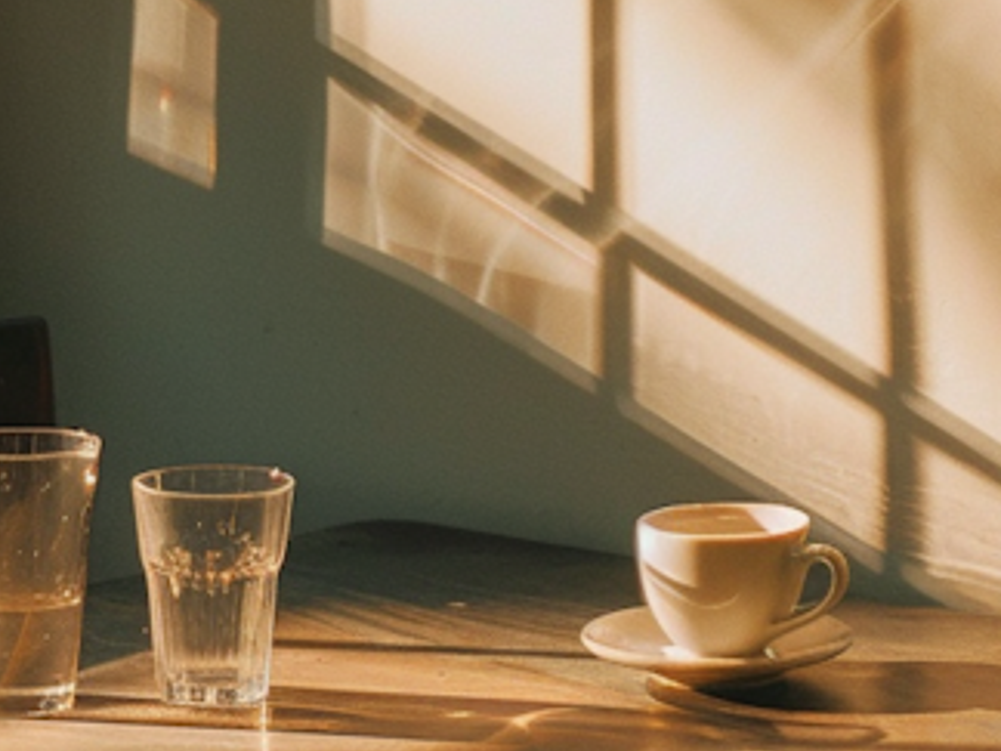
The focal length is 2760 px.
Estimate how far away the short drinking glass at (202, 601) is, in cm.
146.1
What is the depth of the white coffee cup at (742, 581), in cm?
149.1
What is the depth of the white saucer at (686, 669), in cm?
152.4
